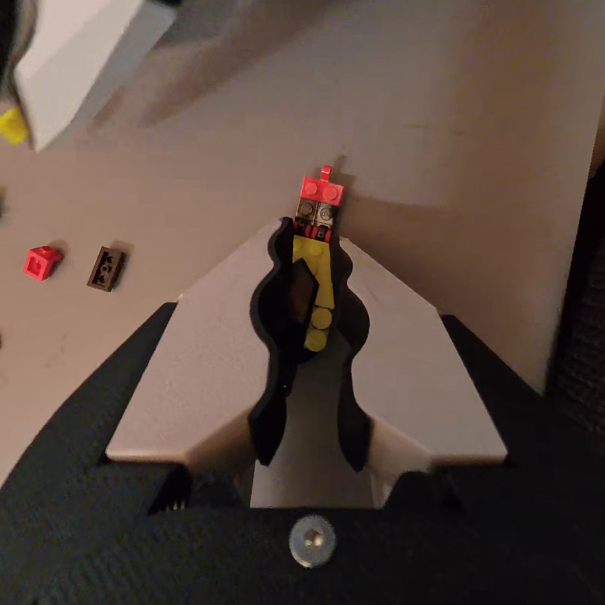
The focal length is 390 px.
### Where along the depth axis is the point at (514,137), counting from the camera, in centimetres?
That's 16.3 cm.

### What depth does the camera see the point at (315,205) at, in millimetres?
Somewhere near 151 mm.

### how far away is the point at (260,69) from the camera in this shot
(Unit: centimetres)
It's about 16.0 cm away.

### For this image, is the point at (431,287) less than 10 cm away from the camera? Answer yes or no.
no

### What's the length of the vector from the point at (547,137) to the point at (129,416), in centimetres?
Approximately 19.1 cm.

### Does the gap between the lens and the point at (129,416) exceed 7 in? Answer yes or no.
no

